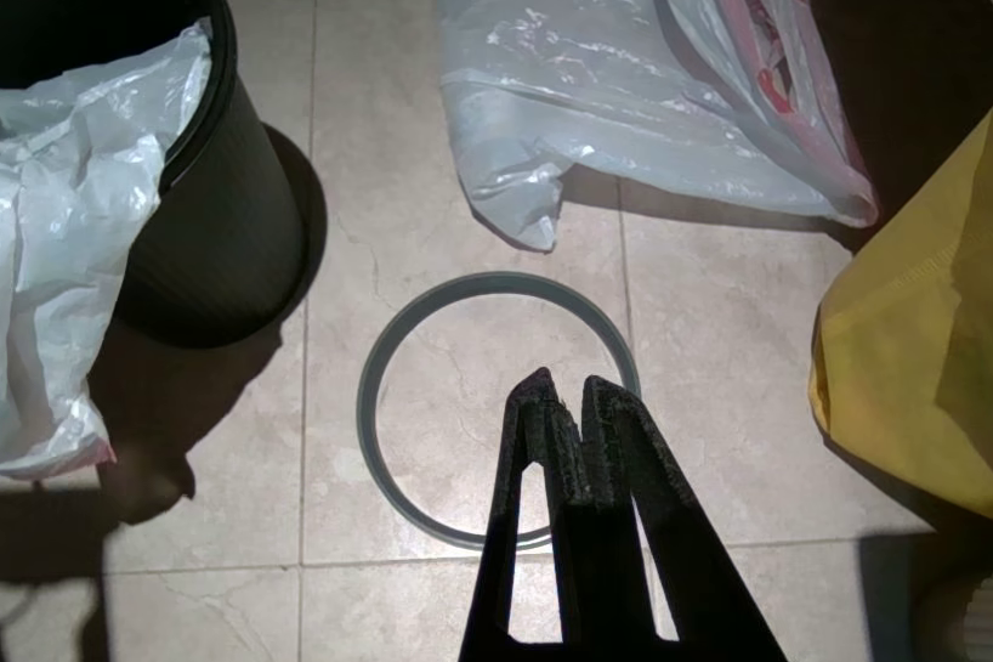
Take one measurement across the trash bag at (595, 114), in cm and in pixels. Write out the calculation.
Real size ≈ 34.1 cm
Opposite edges: (448, 122), (839, 103)
Apparent size = √((839 - 448)² + (122 - 103)²) = 391 px
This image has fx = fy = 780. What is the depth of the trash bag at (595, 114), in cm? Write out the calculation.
Depth = focal length · real size / apparent size = 780 · 34.1 / 391 = 68.0 cm
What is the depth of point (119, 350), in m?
0.72
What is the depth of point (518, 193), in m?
0.68
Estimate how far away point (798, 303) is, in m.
0.70
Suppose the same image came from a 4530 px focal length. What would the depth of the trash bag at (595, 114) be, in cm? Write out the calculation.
Depth = focal length · real size / apparent size = 4530 · 34.1 / 391 = 395.1 cm
